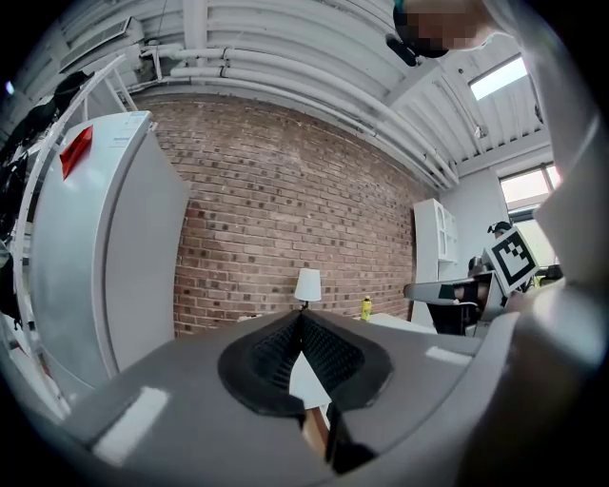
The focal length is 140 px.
Question: Checking: how far is the spot at pixel (x=406, y=231) from my camera right now?
Answer: 1.485 meters

Question: What distance separates the spot at pixel (x=312, y=296) from the spot at pixel (x=242, y=224)?
Answer: 0.599 meters

Question: Okay, how far behind the spot at pixel (x=180, y=214) does the spot at pixel (x=324, y=309) sit?
Answer: 0.367 meters

Question: Give the depth of the spot at pixel (x=239, y=248) relative to the camera.
Answer: 0.831 meters

Question: distance from camera to the spot at pixel (x=242, y=224)?
Answer: 0.850 meters

Question: From where this photo was taken, how far away is the spot at pixel (x=312, y=296)?
Answer: 0.769 meters

